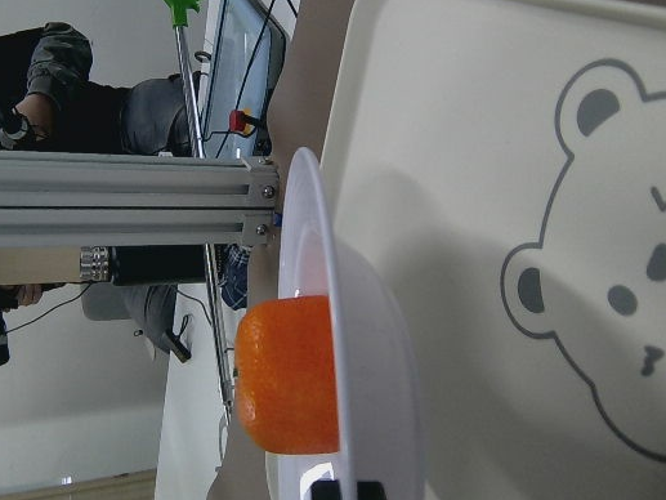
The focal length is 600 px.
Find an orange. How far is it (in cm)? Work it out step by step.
Pixel: (286, 383)
Edges: (279, 300), (289, 452)
Size in the image = √((289 - 279)² + (452 - 300)²) = 152 px
Physical size ≈ 5.4 cm
Depth = focal length · physical size / size in the image = 600 · 5.4 / 152 = 21.3 cm
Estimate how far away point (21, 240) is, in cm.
41.2
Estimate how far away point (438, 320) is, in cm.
27.8
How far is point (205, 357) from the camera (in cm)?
108.5
